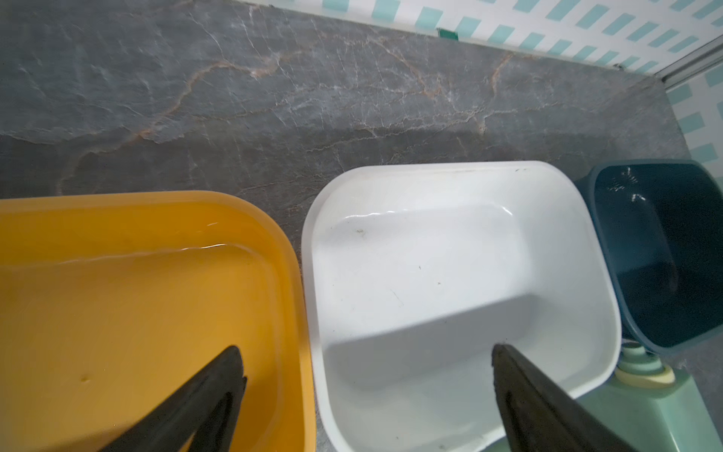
Is the tool tip left of the yellow tub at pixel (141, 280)?
Answer: No.
What's the remaining forward stroke to the yellow tub?
Answer: I'd say 2.6 in.
